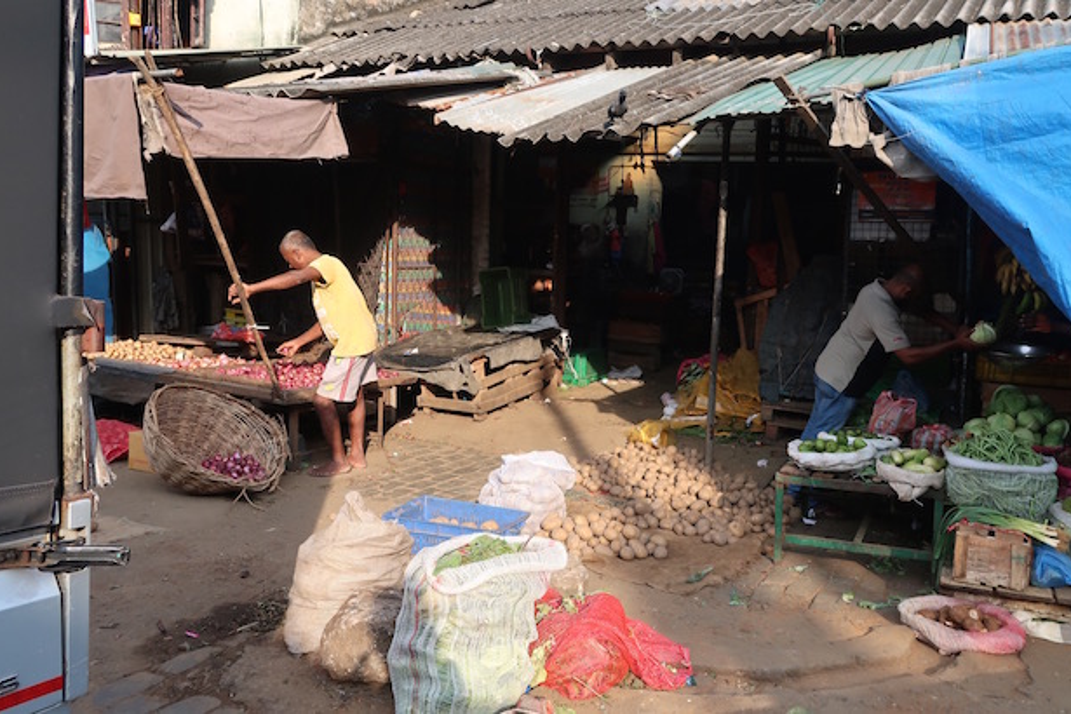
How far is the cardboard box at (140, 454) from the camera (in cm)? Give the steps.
Opposite edges: (137, 429), (148, 472)
Physical span: about 36.2 cm
Span in pixels = sqrt((148 - 137)^2 + (472 - 429)^2) = 44 px
Focal length: about 920 px
Depth = focal length * physical span / span in pixels = 920 * 36.2 / 44 = 756.9 cm
